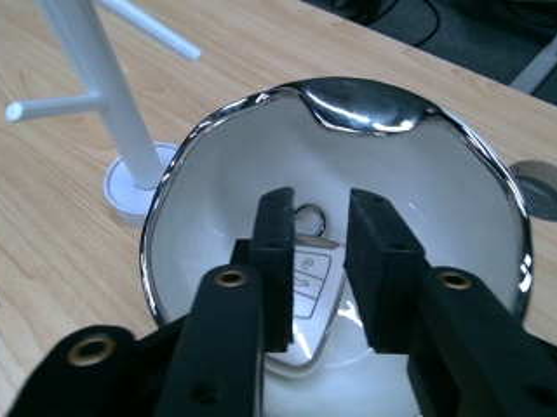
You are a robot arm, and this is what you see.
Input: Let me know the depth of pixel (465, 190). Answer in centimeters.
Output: 13.6 cm
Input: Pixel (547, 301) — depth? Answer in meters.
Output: 0.201 m
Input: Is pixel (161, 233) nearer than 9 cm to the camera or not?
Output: no
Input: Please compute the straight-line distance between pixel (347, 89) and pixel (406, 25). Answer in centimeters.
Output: 160.4 cm
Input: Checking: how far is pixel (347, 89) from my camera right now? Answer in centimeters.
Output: 12.6 cm
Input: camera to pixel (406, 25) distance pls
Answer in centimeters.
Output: 148.7 cm
